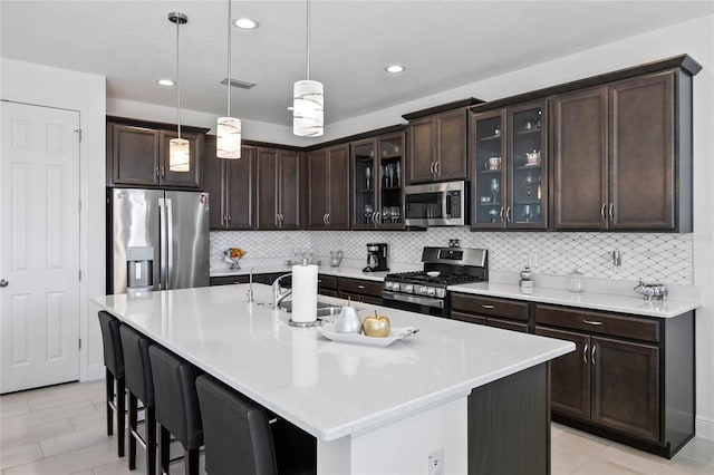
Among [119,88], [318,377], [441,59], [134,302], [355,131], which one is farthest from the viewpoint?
[355,131]

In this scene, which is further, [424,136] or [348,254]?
[348,254]

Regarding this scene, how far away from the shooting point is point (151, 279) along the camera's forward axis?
463cm

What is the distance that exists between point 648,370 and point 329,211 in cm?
380

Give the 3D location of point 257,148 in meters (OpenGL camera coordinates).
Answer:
(-1.23, 1.09, -5.82)

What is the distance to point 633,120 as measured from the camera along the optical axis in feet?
10.4

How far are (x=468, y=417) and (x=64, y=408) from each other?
3.48 m

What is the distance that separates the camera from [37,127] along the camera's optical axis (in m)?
4.14

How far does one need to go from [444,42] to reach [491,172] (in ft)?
3.78

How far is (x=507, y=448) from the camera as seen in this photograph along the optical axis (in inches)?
71.9

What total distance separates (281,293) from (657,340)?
2.29 m

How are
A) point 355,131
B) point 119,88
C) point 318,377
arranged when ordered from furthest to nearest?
point 355,131
point 119,88
point 318,377

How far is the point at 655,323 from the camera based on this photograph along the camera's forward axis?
2842 mm

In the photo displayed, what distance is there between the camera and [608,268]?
360 centimetres

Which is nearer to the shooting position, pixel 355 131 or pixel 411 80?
pixel 411 80

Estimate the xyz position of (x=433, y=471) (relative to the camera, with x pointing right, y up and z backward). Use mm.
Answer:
(234, -714, -1443)

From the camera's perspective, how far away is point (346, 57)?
389 cm

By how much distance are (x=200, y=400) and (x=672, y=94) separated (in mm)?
3228

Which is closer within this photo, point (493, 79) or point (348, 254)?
point (493, 79)

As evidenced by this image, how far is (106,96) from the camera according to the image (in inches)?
198

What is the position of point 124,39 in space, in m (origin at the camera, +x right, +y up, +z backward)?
(-1.74, 1.48, -3.54)

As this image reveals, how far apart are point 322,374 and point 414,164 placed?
3.40m

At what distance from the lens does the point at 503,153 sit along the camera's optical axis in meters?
3.96
